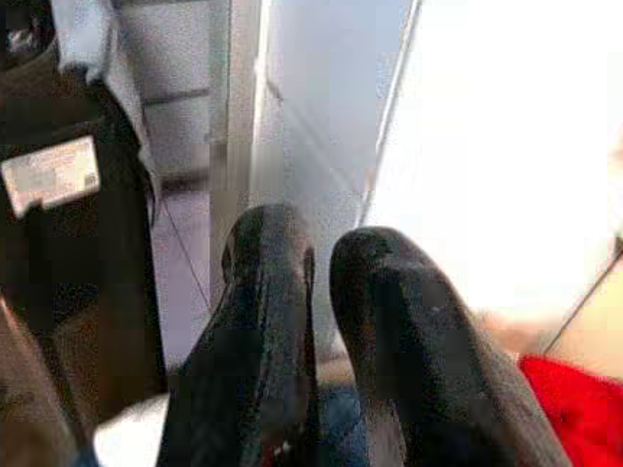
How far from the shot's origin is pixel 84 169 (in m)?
0.426

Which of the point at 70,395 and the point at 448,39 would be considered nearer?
the point at 448,39

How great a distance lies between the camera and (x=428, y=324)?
0.068 metres

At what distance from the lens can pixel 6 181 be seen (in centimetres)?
39.8

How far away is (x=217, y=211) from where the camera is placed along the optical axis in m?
0.463

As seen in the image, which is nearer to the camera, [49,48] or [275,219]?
[275,219]

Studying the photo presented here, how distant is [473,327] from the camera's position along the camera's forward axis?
7.1cm

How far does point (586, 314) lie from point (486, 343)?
396mm

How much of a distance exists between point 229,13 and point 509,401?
31.6 centimetres

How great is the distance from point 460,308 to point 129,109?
15.53 inches

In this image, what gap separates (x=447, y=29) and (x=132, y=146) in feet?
0.981

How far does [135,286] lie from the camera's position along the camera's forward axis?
54.4 centimetres

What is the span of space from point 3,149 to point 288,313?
0.380 m

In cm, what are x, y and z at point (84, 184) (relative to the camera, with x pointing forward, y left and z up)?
(43.4, 17.3, 3.7)

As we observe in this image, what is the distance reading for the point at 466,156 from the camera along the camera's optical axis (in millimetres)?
265

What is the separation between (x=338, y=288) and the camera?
9.6 cm

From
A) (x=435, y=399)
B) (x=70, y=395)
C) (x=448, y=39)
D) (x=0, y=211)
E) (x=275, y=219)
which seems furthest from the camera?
(x=70, y=395)

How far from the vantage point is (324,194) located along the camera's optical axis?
0.327 meters

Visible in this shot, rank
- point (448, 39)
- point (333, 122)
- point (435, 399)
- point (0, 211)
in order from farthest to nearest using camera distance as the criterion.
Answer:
point (0, 211), point (333, 122), point (448, 39), point (435, 399)

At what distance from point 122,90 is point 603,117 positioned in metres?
0.308

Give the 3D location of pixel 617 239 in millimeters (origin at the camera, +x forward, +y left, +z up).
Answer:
(368, -188, -3)

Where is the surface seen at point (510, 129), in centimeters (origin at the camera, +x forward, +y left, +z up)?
(26.1, -8.8, 4.6)

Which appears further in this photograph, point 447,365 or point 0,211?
point 0,211
